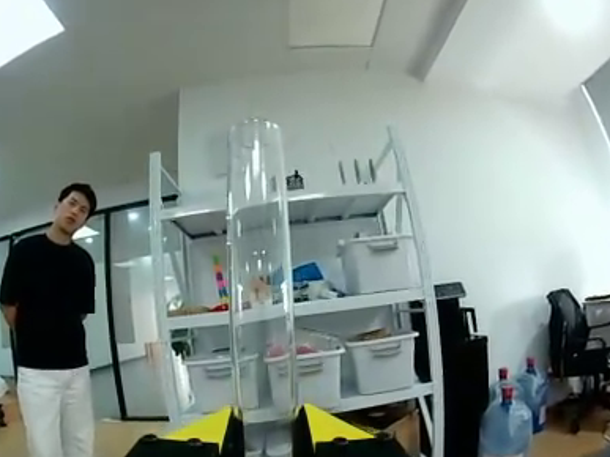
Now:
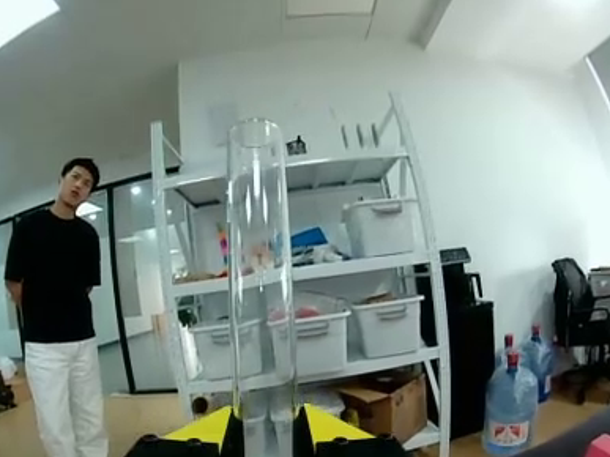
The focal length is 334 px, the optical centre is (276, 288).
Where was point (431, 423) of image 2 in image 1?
[424, 456]
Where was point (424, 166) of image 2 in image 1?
[421, 201]
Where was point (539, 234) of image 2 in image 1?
[534, 264]
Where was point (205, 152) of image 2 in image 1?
[203, 182]
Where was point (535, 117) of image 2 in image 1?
[531, 148]
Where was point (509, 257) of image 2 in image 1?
[504, 290]
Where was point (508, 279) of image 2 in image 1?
[503, 312]
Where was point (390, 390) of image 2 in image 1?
[383, 425]
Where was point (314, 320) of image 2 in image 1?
[308, 357]
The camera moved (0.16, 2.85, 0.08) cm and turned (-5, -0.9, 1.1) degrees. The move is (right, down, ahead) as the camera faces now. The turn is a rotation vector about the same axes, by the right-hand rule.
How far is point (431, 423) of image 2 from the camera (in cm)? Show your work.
Match in image 1: (424, 456)
Lens distortion: too large to triangulate
Depth ≈ 143.0 cm
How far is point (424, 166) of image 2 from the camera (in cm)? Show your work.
Match in image 1: (421, 201)
Lens distortion: too large to triangulate
Depth ≈ 174.9 cm
